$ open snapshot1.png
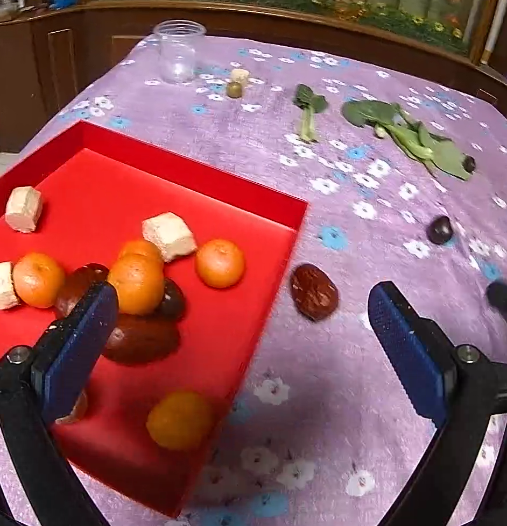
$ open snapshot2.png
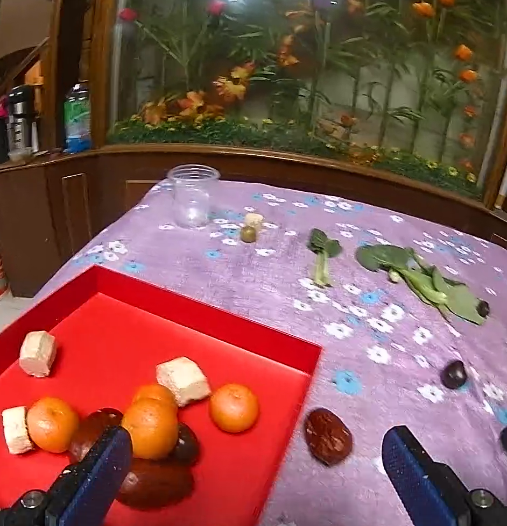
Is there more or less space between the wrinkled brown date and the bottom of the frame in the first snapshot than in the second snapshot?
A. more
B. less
A

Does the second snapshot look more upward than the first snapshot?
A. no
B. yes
B

